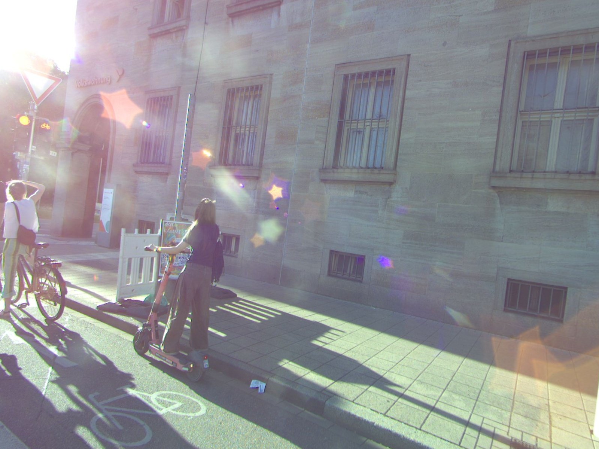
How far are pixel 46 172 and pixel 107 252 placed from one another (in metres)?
32.5

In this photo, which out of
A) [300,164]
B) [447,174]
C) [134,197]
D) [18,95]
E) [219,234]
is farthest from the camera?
[18,95]

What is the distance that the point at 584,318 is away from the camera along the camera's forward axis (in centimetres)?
530

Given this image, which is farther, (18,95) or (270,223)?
(18,95)

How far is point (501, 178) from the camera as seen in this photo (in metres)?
5.97

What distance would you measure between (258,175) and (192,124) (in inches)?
118

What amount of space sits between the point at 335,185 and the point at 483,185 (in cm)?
286

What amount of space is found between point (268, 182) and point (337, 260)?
2458 millimetres

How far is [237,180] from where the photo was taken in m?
9.34

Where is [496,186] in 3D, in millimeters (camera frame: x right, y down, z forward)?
(3269, -609, 5999)

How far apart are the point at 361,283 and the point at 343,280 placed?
42 centimetres

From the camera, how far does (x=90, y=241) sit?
1335 centimetres

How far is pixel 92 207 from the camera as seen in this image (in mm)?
14955

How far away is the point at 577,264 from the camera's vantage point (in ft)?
17.8

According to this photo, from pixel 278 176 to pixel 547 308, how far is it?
5.82m

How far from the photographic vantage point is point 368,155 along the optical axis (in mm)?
7426

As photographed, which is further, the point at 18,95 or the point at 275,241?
the point at 18,95

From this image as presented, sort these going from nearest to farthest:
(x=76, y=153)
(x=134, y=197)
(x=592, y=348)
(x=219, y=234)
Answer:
(x=219, y=234)
(x=592, y=348)
(x=134, y=197)
(x=76, y=153)

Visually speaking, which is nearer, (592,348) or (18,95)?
(592,348)

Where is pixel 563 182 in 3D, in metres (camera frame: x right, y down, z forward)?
(4.03, -0.63, 5.51)

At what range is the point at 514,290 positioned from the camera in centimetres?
597

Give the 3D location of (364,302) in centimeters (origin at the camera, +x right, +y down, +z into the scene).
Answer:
(128, 148, 722)

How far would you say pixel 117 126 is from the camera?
12454 mm
